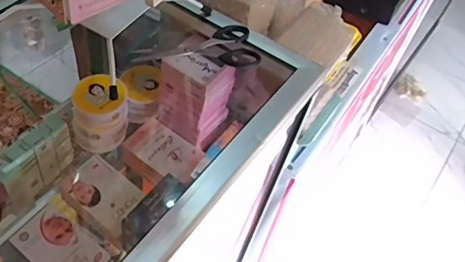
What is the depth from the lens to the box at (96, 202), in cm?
63.9
